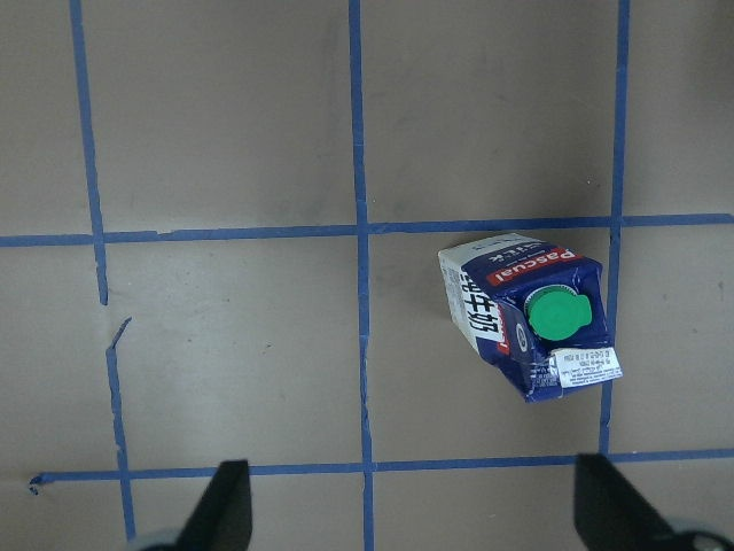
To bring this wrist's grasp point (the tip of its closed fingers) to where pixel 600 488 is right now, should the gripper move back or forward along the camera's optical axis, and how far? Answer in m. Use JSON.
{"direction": "back", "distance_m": 0.031}

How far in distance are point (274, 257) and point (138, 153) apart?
0.154 m

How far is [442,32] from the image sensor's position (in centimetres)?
46.8

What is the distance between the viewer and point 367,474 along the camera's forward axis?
1.772 ft

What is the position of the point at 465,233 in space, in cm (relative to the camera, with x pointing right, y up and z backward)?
(9.0, 3.9, -50.0)

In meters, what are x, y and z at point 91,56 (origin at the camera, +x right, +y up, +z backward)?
(-0.245, 0.192, -0.467)

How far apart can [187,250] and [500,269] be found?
0.297 metres

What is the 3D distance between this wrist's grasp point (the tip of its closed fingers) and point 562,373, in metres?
0.193

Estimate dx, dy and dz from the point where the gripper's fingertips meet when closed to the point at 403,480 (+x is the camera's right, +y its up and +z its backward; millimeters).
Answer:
(22, -150, -382)

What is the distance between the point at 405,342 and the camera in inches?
20.35

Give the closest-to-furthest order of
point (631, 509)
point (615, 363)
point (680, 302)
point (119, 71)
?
point (631, 509) → point (615, 363) → point (119, 71) → point (680, 302)

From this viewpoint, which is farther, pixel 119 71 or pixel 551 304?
pixel 119 71

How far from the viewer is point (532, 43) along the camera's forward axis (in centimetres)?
47.1

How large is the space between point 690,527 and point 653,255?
0.295 meters

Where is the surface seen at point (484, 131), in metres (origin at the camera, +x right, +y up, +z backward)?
(0.104, 0.130, -0.483)

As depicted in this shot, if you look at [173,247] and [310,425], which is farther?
[310,425]

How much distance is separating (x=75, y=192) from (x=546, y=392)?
17.18 inches

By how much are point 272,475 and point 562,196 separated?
393 millimetres

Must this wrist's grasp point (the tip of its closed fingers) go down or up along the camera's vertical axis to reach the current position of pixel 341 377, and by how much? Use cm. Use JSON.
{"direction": "down", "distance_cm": 4.2}

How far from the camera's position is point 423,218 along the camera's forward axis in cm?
49.6

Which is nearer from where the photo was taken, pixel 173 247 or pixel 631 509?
pixel 631 509

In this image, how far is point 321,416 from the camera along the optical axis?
52.9 cm

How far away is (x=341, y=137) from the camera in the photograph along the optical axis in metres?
0.482

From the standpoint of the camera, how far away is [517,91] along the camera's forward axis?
47.8 centimetres

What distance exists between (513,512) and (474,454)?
7.8cm

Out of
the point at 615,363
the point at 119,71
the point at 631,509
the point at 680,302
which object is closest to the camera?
the point at 631,509

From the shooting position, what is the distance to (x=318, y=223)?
0.496 m
